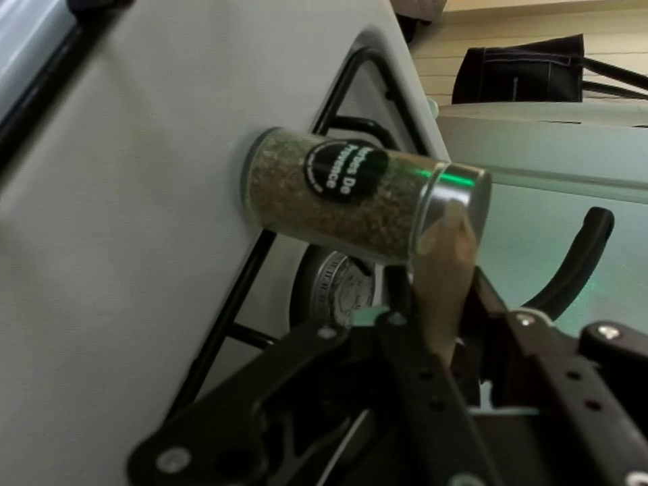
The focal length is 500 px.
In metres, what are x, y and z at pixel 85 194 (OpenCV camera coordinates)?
(-0.071, -0.014, 0.150)

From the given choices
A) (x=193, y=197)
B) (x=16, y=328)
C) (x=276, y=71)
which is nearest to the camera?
(x=16, y=328)

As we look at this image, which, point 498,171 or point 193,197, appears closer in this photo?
point 193,197

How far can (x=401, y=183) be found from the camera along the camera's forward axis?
160 millimetres

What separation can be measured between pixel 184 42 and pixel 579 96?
135.8 cm

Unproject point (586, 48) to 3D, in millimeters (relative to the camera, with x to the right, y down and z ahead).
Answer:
(761, -564, 1415)

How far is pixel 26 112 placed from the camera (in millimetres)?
134

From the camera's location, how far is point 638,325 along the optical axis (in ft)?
1.433

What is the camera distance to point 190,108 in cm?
17.5

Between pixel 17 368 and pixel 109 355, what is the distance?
0.029 m

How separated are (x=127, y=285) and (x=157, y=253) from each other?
0.015 meters

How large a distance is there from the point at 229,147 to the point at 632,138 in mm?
471

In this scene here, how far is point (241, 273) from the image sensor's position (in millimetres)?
216

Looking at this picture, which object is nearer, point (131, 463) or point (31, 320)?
point (131, 463)

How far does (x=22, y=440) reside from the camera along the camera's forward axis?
0.488 ft

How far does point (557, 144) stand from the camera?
0.532 m

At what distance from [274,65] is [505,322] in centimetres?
13.9

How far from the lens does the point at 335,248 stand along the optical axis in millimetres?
184

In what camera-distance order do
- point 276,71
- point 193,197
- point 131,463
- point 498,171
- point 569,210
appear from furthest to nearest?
point 498,171 > point 569,210 > point 276,71 > point 193,197 > point 131,463

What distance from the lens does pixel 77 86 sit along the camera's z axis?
5.61 inches

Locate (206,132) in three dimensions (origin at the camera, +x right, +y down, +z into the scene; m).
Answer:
(-0.043, -0.040, 0.182)

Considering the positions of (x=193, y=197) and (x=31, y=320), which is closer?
(x=31, y=320)

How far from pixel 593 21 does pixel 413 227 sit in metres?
1.631
